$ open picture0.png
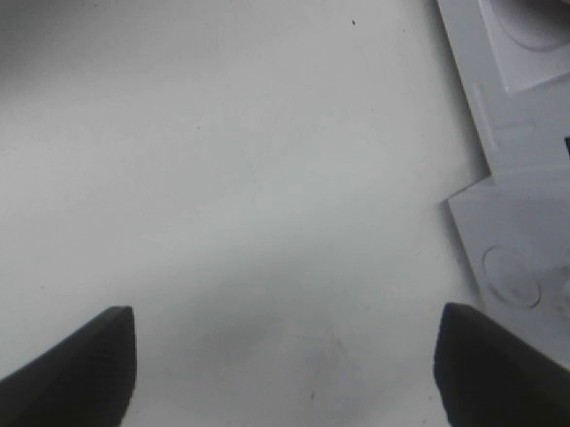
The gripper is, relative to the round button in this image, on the left.
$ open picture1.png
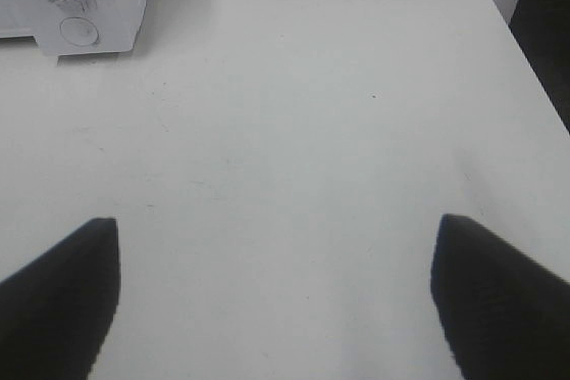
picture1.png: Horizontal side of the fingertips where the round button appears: left
